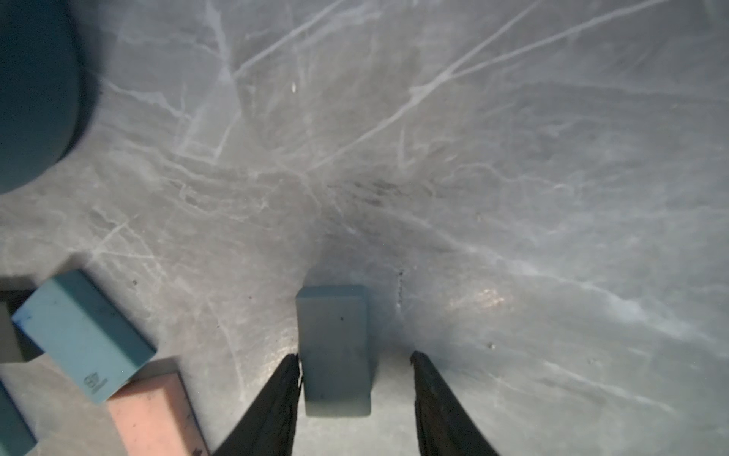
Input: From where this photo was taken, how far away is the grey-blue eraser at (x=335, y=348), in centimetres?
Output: Close to 9.1cm.
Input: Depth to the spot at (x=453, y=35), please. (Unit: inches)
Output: The camera is 3.3in from the spot at (x=453, y=35).
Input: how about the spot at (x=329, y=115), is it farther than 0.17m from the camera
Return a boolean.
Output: False
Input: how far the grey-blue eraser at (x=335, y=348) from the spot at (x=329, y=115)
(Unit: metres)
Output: Straight line: 0.076m.
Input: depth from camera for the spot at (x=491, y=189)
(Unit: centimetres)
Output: The depth is 9.0cm.
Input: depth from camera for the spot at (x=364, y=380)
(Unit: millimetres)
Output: Roughly 92mm.
